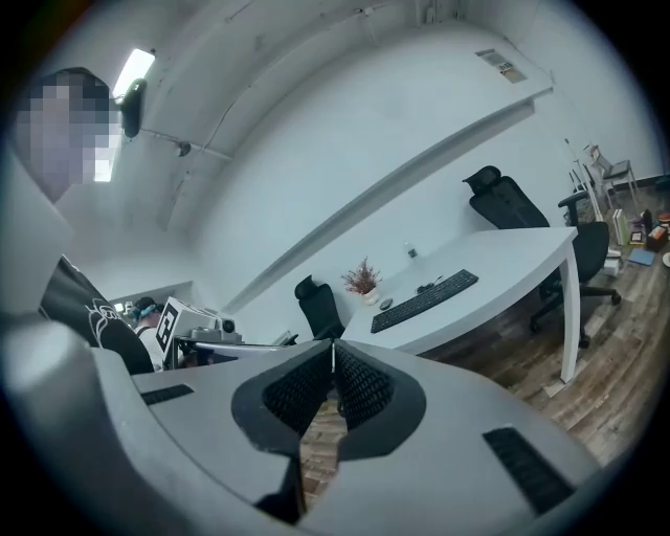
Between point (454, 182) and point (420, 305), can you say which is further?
point (454, 182)

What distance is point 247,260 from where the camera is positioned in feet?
5.78

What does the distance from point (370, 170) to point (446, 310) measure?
1165 millimetres

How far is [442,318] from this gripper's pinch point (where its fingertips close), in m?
0.46

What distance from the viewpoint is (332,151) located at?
1224 mm

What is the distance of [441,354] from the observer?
3.478 ft

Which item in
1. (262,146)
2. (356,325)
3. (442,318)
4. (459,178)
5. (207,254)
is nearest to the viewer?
(442,318)

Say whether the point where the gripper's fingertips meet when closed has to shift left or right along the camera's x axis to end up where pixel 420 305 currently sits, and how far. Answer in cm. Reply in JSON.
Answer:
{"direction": "right", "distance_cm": 33.2}

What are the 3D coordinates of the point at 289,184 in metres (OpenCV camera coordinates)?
(-0.434, -0.793, 1.417)

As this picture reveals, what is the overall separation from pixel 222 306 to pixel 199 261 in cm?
89.8

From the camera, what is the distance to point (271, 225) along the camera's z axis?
1.56m

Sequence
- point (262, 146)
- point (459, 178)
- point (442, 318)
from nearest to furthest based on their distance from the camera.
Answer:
point (442, 318) → point (459, 178) → point (262, 146)

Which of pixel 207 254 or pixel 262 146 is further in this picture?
pixel 207 254

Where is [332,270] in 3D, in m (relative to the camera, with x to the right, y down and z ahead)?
(-0.016, 0.046, 1.557)

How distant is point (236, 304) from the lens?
86.23 inches

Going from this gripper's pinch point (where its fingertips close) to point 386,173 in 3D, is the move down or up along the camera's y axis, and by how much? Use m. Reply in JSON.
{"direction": "up", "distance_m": 0.782}

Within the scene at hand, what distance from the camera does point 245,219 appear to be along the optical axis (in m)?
1.69

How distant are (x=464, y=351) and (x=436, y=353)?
9.51 inches

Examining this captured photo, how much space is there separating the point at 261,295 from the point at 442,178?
7.740 ft

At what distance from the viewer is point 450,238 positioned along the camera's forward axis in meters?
1.14

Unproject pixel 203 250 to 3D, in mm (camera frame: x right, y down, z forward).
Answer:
(-2093, -245, 2119)

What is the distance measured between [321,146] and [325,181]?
1.186 feet

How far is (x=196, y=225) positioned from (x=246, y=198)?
4.527 ft

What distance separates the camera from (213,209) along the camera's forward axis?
1.90 metres

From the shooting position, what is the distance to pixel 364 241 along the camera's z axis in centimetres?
140.4

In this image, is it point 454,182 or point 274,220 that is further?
point 274,220

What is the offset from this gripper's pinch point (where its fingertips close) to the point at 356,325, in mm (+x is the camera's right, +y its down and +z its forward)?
(125, 258, 692)
